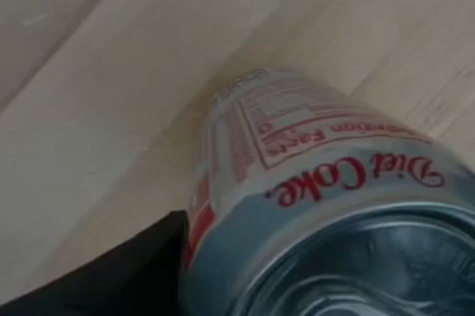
From the wrist camera view, how far is the silver canned beverage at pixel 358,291 from the fingertips? Report lengths in centimetres.
Answer: about 4.2 cm
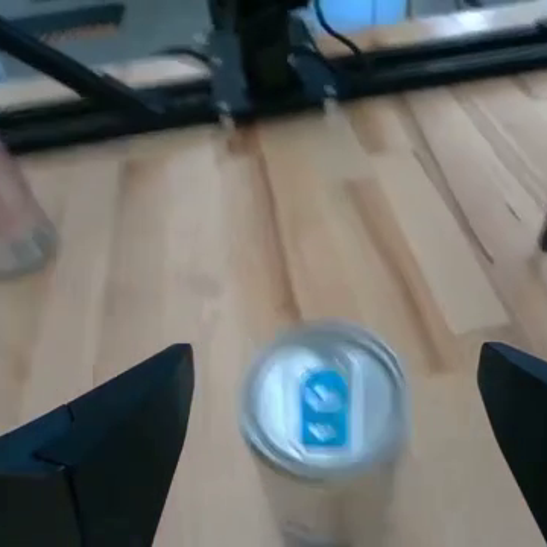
From the wrist camera view, how far is the canned beverage at pixel 324,409 from the fingertips? Report lengths in centimetres.
Answer: about 4.3 cm
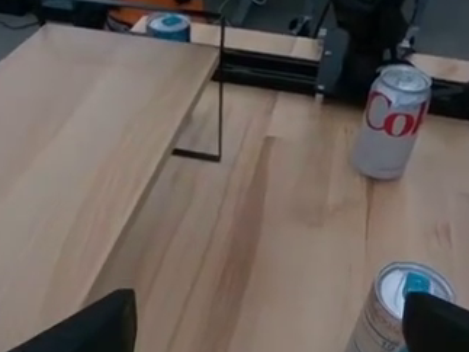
From the wrist camera view, how far is the Coke can at pixel 400,93 from the fingertips? Report lengths in centimetres.
Answer: about 44.6 cm
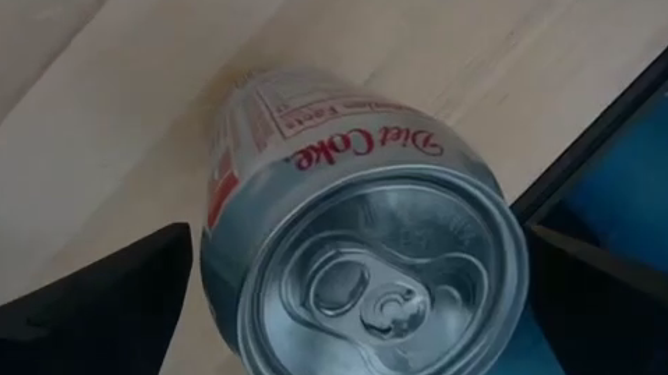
From the wrist camera view, how far is the silver canned beverage from the fingertips? Report lengths in centimetres.
Answer: about 3.3 cm
